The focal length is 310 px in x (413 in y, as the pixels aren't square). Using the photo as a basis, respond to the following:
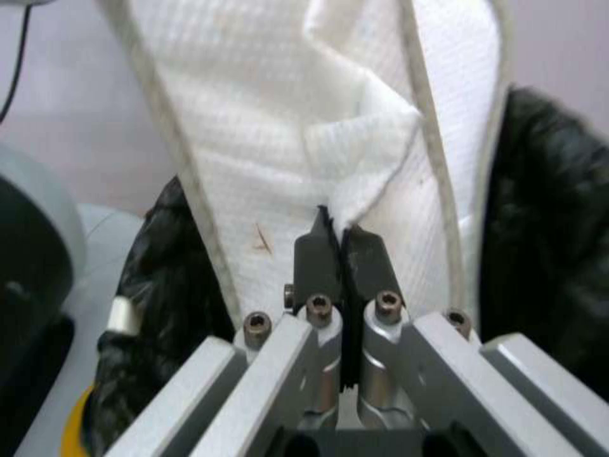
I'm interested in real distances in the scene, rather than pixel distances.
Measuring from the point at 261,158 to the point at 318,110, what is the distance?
0.033 metres

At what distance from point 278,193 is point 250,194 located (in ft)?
0.048

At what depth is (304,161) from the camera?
5.94 inches

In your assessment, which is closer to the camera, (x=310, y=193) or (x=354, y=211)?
(x=354, y=211)

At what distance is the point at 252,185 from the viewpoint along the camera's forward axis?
6.09 inches

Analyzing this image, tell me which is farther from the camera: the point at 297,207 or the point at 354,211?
the point at 297,207

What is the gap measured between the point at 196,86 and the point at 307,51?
0.054 m

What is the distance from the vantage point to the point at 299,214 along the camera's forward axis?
15.4 centimetres

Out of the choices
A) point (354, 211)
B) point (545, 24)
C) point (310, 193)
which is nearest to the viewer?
point (354, 211)

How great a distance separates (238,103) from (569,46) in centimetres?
76.2

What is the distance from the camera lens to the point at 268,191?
0.154 meters

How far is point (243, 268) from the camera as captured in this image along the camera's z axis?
0.531 feet

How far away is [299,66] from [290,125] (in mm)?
21

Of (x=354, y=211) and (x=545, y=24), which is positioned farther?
(x=545, y=24)

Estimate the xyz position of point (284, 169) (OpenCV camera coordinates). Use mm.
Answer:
(-10, -22, 152)

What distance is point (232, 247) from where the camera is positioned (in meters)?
0.161

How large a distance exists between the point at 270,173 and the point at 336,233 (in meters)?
0.046

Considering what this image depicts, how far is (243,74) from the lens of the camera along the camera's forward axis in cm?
14.7

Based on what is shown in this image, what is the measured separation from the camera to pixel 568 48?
0.615 metres

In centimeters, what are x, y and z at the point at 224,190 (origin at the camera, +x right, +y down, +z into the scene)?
(-4.1, -1.4, 15.6)

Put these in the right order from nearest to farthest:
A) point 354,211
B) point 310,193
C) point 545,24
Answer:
point 354,211 → point 310,193 → point 545,24

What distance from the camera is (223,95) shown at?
149 mm

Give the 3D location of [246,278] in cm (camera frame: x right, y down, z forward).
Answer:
(-3.0, 2.0, 16.2)
